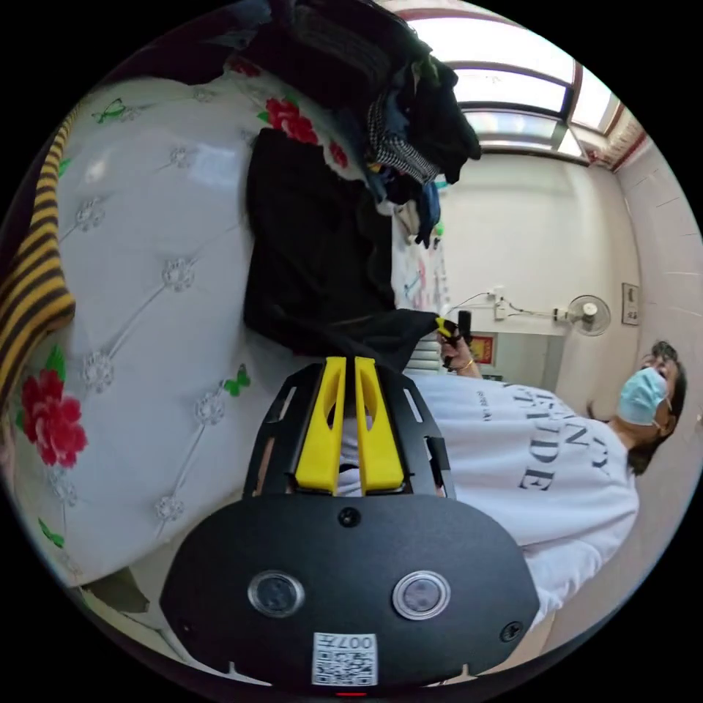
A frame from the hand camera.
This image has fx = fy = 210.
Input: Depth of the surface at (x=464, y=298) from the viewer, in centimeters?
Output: 212.5
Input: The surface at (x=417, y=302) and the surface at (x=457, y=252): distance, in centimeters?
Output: 148.9
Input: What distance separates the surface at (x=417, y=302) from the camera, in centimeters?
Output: 113.1
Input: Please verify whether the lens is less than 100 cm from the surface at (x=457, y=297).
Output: No
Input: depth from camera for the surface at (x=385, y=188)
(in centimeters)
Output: 61.9
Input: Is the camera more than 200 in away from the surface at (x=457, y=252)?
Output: No
